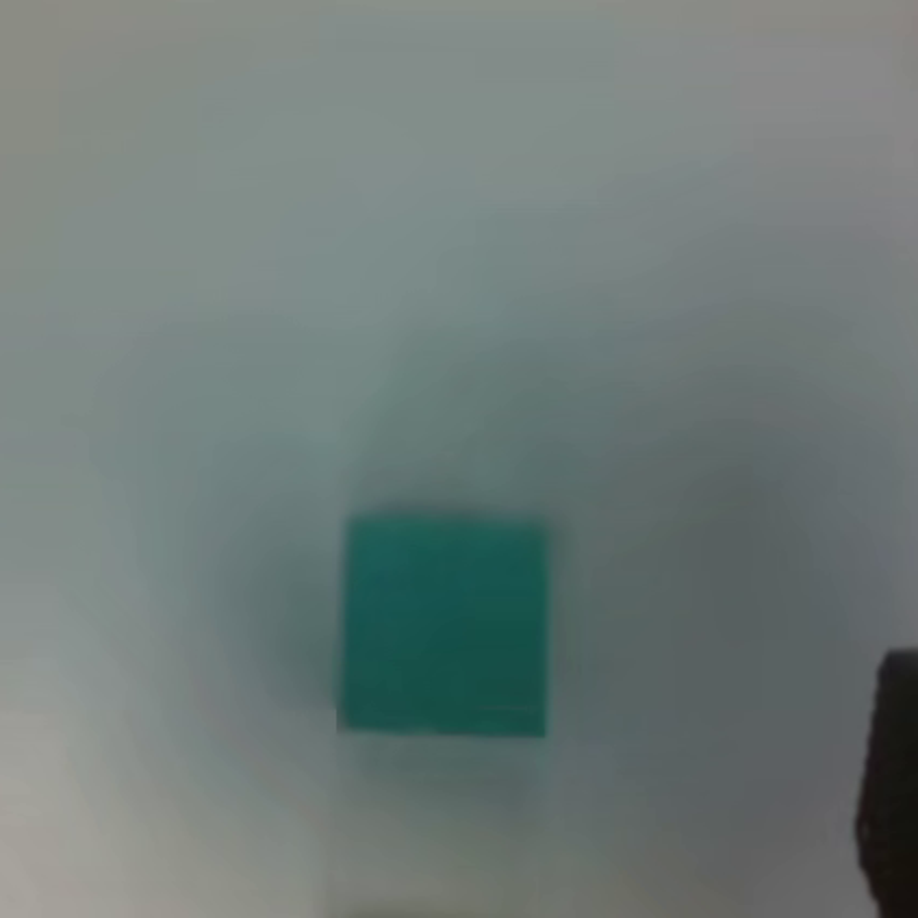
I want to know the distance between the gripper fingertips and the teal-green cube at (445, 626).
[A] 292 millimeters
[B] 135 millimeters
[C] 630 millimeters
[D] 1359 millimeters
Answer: B
